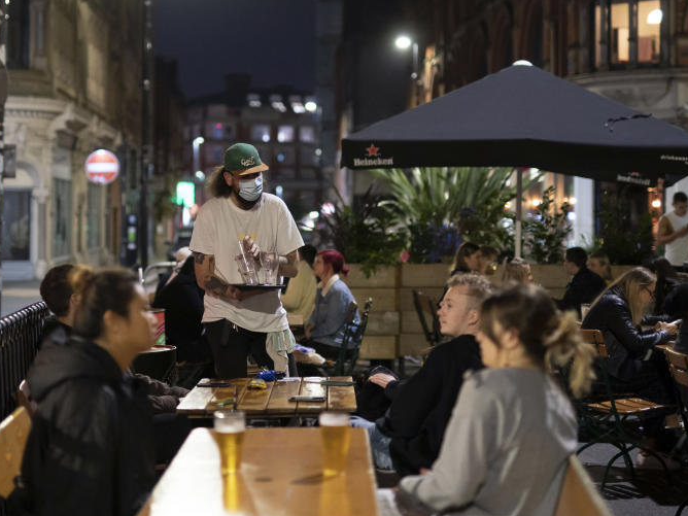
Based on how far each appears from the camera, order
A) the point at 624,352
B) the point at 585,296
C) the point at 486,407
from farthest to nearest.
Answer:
the point at 585,296 > the point at 624,352 > the point at 486,407

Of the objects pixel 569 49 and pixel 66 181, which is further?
pixel 66 181

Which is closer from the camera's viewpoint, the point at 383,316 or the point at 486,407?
the point at 486,407

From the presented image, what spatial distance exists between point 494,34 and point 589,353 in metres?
37.3

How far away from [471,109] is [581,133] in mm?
1050

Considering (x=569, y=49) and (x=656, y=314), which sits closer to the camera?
(x=656, y=314)

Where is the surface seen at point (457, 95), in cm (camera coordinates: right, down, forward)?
(105, -150, 1065)

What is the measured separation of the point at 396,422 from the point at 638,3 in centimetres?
2486

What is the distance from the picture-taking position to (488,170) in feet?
54.1

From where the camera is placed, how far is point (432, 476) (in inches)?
147

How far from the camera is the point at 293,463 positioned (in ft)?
13.6

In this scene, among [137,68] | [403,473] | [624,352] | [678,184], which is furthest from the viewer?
[137,68]

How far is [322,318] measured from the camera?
1100 centimetres

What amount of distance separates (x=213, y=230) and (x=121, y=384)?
327 cm

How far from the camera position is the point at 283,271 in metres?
7.23

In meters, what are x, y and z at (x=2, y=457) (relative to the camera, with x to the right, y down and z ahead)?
(-1.21, 0.71, 4.03)

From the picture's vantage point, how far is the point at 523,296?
386 cm

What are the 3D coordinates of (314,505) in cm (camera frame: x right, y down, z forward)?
(-9, 76, 354)

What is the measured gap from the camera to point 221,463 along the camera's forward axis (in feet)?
13.0

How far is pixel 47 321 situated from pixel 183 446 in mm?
2109

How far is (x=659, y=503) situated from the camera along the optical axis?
25.9 feet

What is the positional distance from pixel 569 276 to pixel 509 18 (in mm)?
25452

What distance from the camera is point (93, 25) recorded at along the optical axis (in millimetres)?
44763
